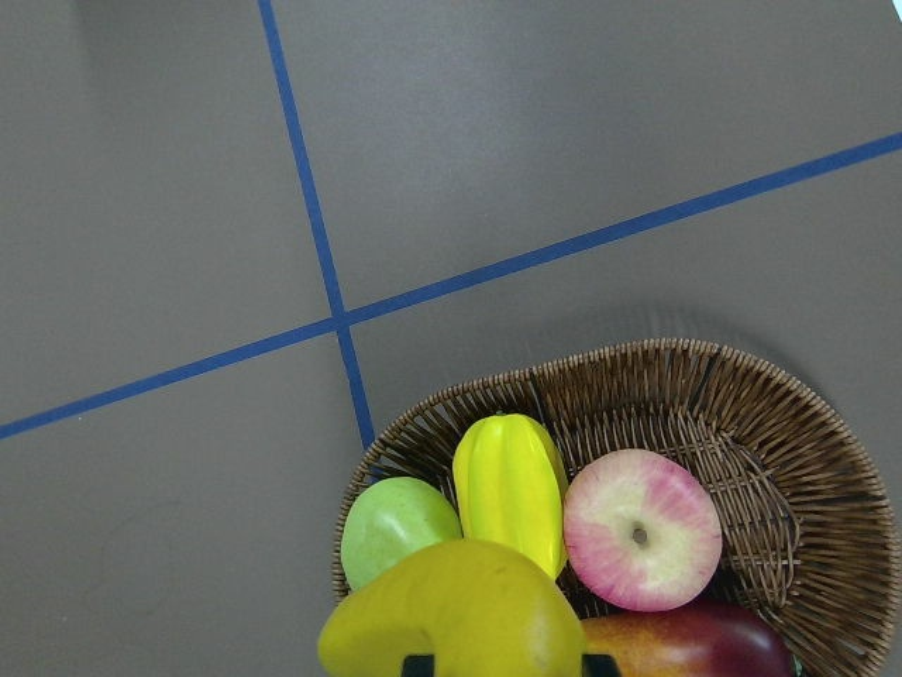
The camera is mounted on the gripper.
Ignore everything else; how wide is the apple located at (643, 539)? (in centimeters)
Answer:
7.7 centimeters
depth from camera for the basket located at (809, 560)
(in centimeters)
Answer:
36.2 centimeters
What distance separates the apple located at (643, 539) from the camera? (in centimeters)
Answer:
32.8 centimeters
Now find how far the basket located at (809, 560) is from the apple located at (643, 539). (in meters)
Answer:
0.111 meters
